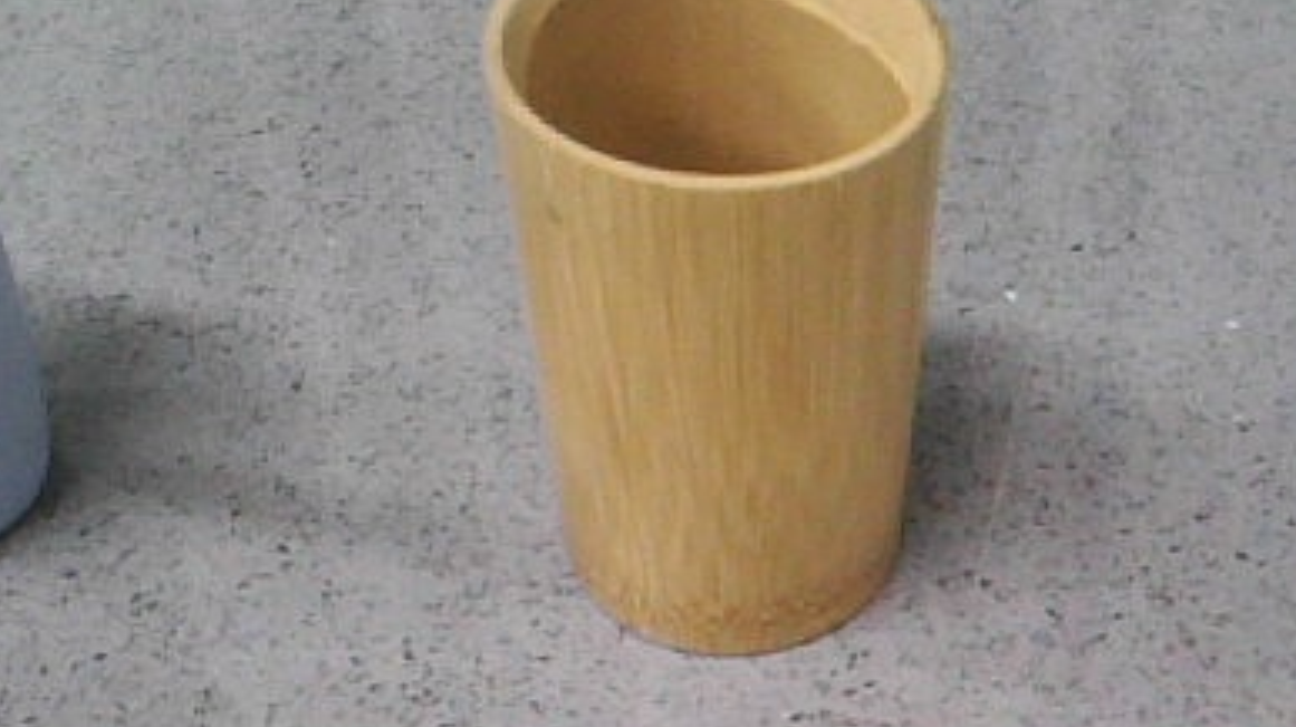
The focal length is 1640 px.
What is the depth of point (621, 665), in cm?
36.2
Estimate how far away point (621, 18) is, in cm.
31.8
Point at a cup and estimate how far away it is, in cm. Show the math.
Pixel: (714, 85)
Edges: (527, 284), (925, 284)
Apparent size = 925 - 527 = 398 px
Actual size ≈ 7.3 cm
Depth = focal length × actual size / apparent size = 1640 × 7.3 / 398 = 30.1 cm
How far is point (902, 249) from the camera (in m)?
0.292
